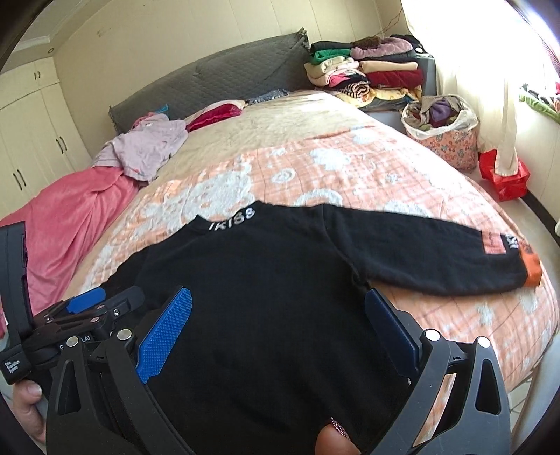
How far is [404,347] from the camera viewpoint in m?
0.064

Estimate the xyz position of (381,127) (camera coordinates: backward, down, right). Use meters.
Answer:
(-0.628, -0.358, 0.360)

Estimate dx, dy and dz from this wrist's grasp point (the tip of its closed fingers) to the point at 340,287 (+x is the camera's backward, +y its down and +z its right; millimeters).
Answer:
(-116, 33, 74)

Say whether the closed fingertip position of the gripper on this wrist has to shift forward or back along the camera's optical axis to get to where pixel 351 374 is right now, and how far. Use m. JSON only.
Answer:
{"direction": "forward", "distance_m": 0.044}

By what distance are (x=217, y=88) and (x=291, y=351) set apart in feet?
6.945

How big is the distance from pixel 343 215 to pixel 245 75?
1.907 metres

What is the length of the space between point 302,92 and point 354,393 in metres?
1.831

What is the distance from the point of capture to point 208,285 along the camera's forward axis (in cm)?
30.4

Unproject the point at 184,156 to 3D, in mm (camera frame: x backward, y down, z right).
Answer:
(-940, -359, -458)

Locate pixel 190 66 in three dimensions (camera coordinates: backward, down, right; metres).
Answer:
(-1.523, -1.593, -0.858)

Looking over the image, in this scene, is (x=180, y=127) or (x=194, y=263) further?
(x=180, y=127)

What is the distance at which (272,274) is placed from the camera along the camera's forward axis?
29.4cm

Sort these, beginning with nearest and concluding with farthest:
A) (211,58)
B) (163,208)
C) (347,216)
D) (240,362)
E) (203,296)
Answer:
(240,362)
(203,296)
(347,216)
(163,208)
(211,58)

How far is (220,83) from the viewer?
1613 mm

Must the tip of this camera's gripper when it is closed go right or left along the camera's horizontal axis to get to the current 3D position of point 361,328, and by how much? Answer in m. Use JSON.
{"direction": "right", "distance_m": 0.089}

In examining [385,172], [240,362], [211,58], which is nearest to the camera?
[240,362]

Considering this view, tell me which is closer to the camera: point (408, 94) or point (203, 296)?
point (203, 296)

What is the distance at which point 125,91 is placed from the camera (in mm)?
1558

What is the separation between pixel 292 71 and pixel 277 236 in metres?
1.919

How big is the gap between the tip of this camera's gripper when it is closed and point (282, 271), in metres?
0.166

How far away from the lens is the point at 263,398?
0.572 ft

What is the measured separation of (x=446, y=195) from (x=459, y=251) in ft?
0.469

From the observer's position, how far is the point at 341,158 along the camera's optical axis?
1.656 ft

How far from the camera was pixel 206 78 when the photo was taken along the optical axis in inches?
62.01

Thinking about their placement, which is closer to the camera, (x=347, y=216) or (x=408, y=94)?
(x=347, y=216)

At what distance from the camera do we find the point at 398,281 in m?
0.221

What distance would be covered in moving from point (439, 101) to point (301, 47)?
130.1 centimetres
